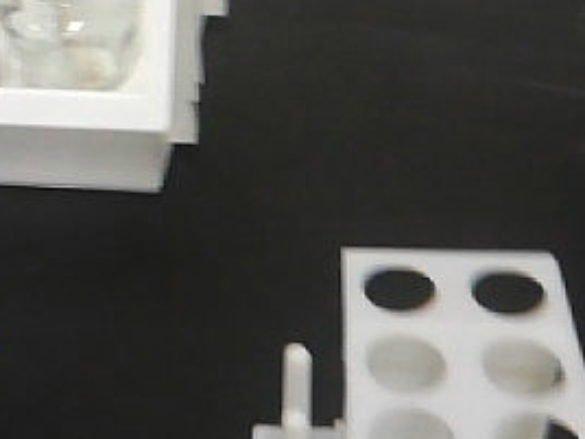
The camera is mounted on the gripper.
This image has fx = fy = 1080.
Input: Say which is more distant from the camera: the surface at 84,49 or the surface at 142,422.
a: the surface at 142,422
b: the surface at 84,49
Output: b: the surface at 84,49
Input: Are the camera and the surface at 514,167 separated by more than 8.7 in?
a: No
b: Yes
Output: b: Yes
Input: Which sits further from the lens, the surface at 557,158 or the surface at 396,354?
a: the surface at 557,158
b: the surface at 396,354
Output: a: the surface at 557,158
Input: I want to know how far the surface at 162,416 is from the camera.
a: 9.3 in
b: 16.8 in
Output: b: 16.8 in
